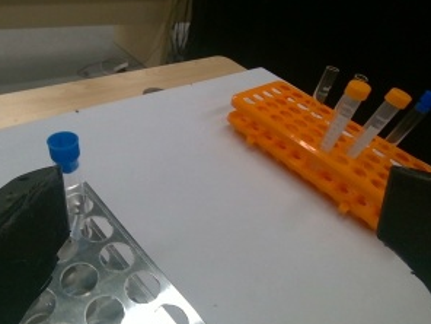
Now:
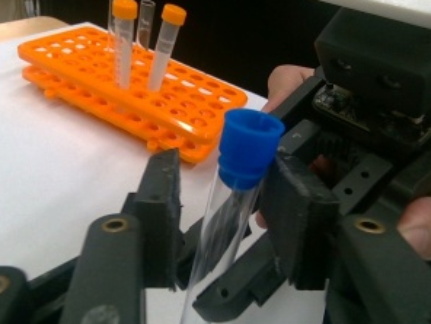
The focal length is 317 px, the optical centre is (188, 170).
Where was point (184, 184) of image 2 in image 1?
[371, 251]
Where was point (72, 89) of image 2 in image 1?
[269, 139]
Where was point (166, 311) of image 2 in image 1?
out of view
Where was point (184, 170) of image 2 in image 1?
[371, 236]
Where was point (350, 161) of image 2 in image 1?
out of view
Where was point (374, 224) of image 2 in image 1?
on the gripper
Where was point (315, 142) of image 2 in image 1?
out of view
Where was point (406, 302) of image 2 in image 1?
on the gripper
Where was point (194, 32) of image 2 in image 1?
hidden
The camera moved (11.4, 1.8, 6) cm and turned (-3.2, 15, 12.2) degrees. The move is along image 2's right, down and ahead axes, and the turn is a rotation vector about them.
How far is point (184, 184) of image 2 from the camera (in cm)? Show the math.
In image 1: (371, 251)
Lens distortion: small
Without the rotation = (371, 251) rotated by (3.2, -15, -12.2) degrees = (282, 197)
Shift in x = 282 - 184 = 98 px
Pixels from centre = 282 - 188 = 94 px
Depth = (focal length × move right - pixels from centre × move ahead) / shift = (317 × 11.4 - 94 × 6) / 98 = (3613.8 - 564) / 98 = 3049.8 / 98 = 31.1 cm
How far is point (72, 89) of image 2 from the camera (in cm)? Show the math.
In image 1: (269, 139)
Lens distortion: small
Without the rotation = (269, 139) rotated by (3.2, -15, -12.2) degrees = (175, 115)
Shift in x = 175 - 72 = 103 px
Pixels from centre = 175 - 188 = -13 px
Depth = (focal length × move right - pixels from centre × move ahead) / shift = (317 × 11.4 - (-13) × 6) / 103 = (3613.8 - (-78)) / 103 = 3691.8 / 103 = 35.8 cm
